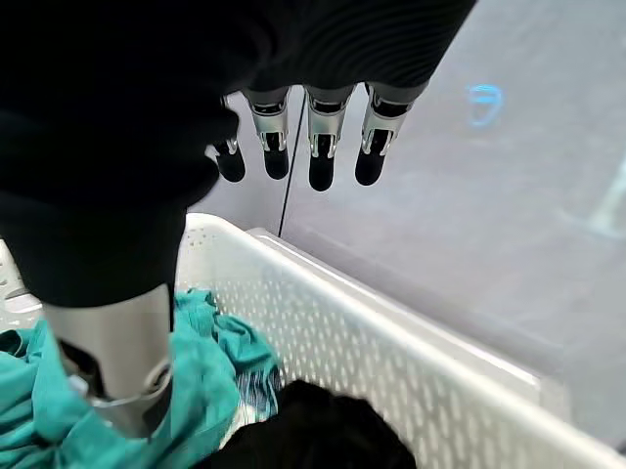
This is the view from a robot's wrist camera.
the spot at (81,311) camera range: 6 centimetres
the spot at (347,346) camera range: 28 centimetres
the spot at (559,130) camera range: 39 centimetres
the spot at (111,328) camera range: 6 centimetres
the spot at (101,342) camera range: 6 centimetres
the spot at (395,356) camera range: 26 centimetres
